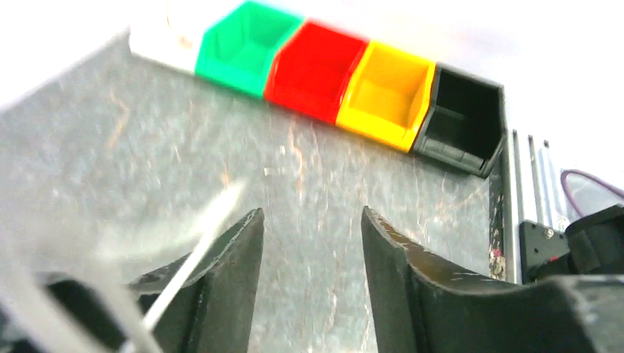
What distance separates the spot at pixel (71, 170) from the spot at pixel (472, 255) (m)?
It comes to 0.535m.
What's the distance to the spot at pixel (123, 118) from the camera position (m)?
About 0.465m.
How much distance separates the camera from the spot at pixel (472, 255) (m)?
That's 0.420m.
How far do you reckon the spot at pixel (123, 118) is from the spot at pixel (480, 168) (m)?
0.534m or so.
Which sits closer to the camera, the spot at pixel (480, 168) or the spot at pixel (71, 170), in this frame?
The spot at pixel (71, 170) is the nearer one.
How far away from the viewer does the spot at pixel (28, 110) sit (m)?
It's 0.447m away.
